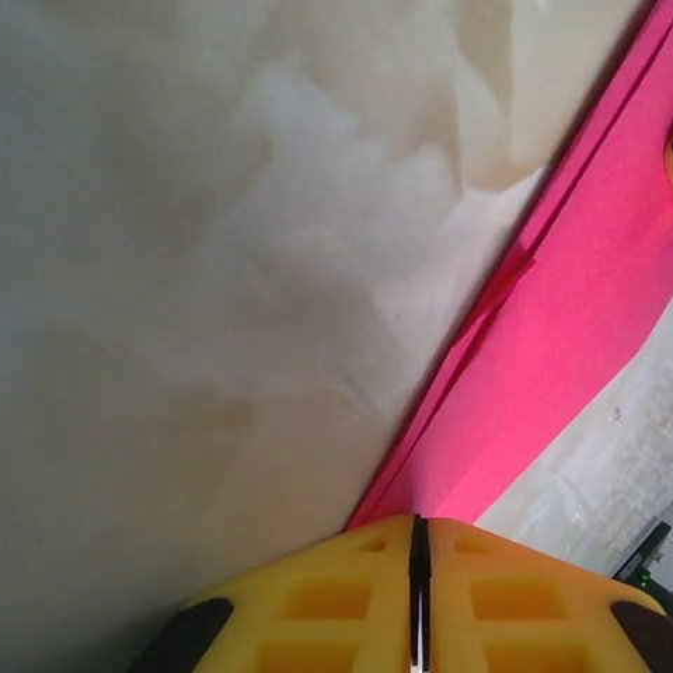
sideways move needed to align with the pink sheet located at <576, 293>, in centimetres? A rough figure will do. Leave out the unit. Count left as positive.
-3
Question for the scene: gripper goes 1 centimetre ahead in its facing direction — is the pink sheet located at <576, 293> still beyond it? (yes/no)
Yes
